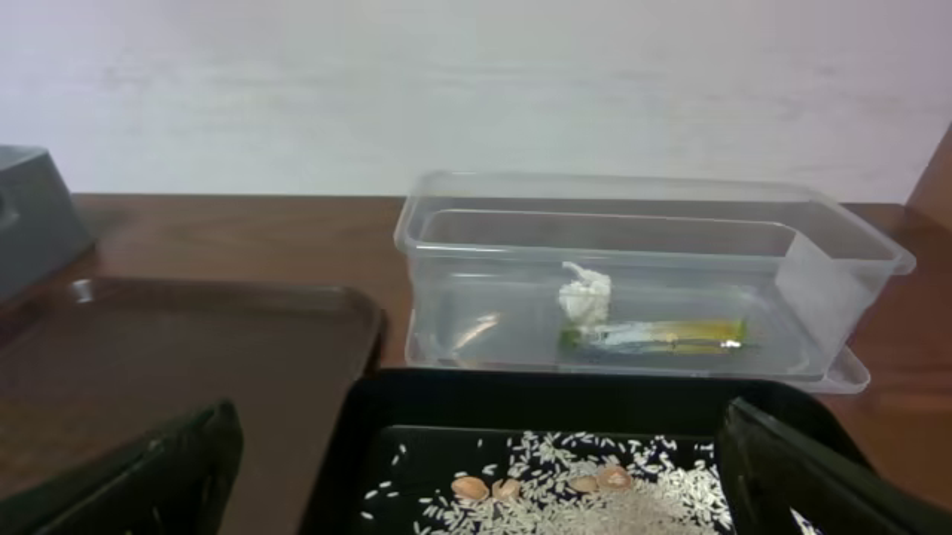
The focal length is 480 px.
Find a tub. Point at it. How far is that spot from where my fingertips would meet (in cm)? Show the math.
Where the fingertips would meet: at (470, 442), depth ≈ 9.5 cm
Tub: at (655, 283), depth ≈ 34.6 cm
Forward = object depth − fingertip depth = 34.6 − 9.5 = 25.1 cm
Right of the fingertips ≈ 13.2 cm
Down from the fingertips ≈ -2.2 cm
Straight-line distance = √(forward² + right² + down²) = √(25.1² + 13.2² + (-2.2)²) = 28.4 cm
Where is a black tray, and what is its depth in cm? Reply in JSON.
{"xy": [448, 409], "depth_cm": 29.8}
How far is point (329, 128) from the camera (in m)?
0.573
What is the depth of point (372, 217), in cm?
56.2
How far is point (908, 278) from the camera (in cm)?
46.4
